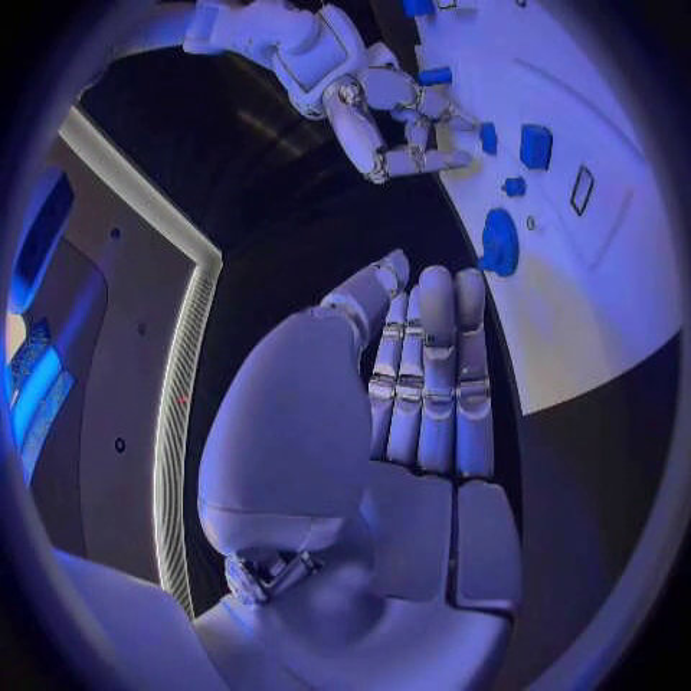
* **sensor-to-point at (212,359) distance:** 1194 mm.
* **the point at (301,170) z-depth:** 1020 mm.
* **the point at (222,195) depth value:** 1096 mm.
